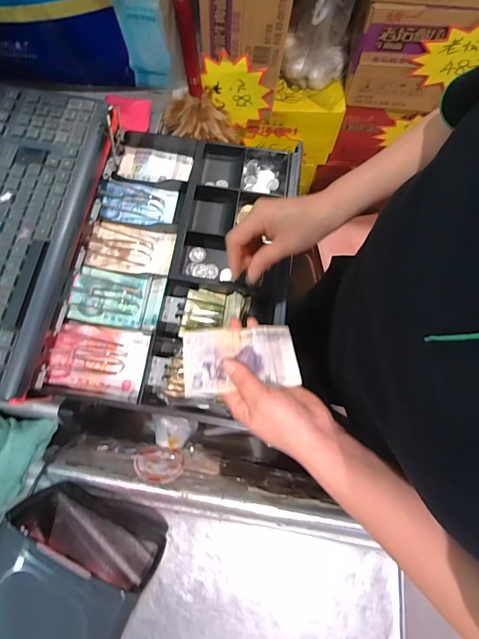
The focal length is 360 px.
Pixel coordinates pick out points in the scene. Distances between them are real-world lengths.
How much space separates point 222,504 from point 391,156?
0.440m

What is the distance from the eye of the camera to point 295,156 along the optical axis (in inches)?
19.53

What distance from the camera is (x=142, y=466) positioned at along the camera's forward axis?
1.689 ft

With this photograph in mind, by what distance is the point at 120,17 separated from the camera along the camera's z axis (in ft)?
1.471

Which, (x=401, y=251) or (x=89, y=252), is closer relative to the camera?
(x=401, y=251)

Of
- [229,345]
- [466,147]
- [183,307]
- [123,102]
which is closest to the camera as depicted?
[466,147]

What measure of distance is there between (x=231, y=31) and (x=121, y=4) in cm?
16.6

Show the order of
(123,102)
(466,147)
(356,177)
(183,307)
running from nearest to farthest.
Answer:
(466,147) → (356,177) → (183,307) → (123,102)

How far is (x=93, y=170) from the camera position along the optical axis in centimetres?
47.1

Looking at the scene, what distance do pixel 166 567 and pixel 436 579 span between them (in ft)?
0.981

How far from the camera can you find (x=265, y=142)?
739mm

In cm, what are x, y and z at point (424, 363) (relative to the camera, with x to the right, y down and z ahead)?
(11.0, 1.9, 23.2)

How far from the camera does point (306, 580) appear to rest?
507mm

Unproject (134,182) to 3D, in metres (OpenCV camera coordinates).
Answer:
(-0.161, -0.218, 0.517)

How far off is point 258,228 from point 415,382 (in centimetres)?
18.9

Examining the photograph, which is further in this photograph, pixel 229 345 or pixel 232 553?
pixel 232 553

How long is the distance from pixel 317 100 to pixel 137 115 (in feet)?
1.177

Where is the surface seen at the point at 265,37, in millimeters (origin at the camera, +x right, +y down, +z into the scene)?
(40, -435, 462)

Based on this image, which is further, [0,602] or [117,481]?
[117,481]

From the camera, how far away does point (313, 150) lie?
0.766m

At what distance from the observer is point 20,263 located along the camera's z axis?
0.414 meters

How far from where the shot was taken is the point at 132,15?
44.2cm

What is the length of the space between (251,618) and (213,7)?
761 millimetres
